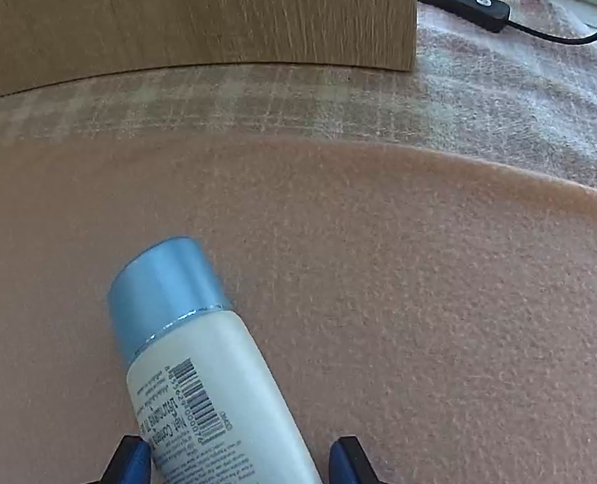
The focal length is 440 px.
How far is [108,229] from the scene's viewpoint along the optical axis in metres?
0.17

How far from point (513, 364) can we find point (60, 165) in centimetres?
21.7

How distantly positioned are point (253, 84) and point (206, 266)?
4.35 inches

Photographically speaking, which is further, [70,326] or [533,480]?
[70,326]

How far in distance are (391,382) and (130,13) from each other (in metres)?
0.21

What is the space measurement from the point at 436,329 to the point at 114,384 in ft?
0.37

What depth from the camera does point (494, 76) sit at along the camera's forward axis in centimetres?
18.7

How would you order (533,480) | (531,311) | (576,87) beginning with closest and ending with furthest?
1. (533,480)
2. (531,311)
3. (576,87)

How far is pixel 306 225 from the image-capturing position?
158 millimetres

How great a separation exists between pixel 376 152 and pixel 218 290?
8.5cm

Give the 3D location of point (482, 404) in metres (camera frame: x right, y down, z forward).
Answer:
(0.058, 0.047, 0.120)

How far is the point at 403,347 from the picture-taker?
0.433 feet

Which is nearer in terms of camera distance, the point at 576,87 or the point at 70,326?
the point at 70,326

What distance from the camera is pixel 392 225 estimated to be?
0.15m

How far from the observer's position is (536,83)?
183mm

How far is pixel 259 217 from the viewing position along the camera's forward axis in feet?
0.53

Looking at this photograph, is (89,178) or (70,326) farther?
(89,178)

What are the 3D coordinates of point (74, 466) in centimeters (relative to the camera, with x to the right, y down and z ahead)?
(-7.9, 7.8, 12.5)

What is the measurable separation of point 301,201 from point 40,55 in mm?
193

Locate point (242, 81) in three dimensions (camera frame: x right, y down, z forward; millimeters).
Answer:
(-24, -79, 203)

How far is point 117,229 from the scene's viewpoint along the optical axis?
0.17m

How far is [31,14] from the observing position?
192mm

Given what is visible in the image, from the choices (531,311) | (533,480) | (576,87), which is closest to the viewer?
(533,480)
